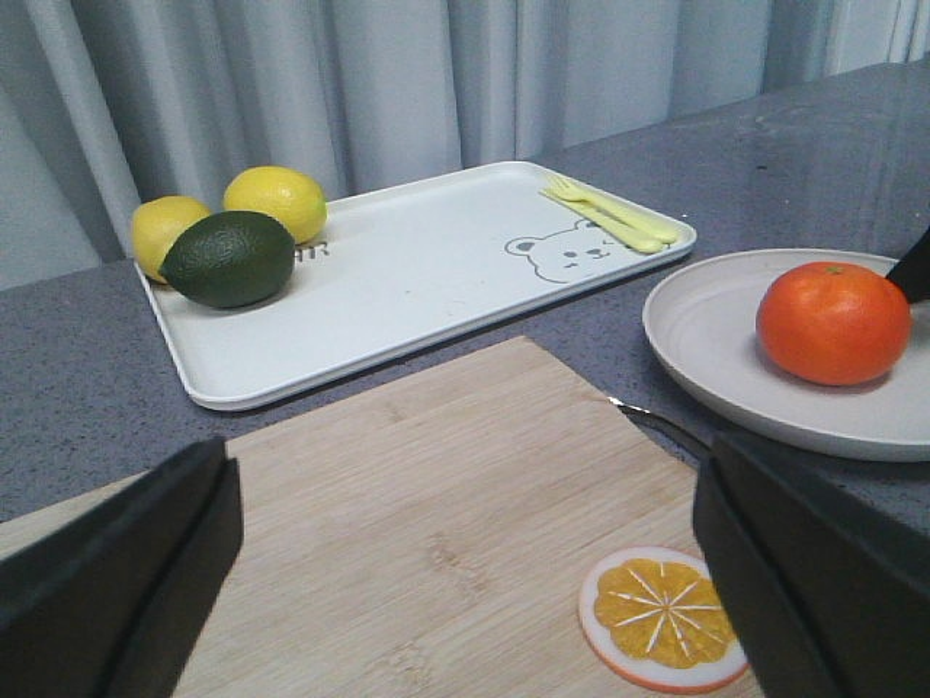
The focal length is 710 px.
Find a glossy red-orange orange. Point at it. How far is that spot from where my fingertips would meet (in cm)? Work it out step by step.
Where the fingertips would meet: pixel (463, 523), depth ~ 11.6 cm
Glossy red-orange orange: pixel (831, 319), depth ~ 36.4 cm
Forward = object depth - fingertip depth = 36.4 - 11.6 = 24.8 cm
Right of the fingertips ~ 18.5 cm
Down from the fingertips ~ -3.3 cm
Total distance = sqrt(forward**2 + right**2 + down**2) = sqrt(24.8**2 + 18.5**2 + (-3.3)**2) = 31.1 cm
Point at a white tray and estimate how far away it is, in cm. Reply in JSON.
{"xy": [422, 262], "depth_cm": 54.8}
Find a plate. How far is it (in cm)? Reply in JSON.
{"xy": [699, 313], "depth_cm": 45.0}
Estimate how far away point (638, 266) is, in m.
0.512
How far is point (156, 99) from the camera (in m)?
0.583
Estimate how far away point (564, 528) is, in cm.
28.9
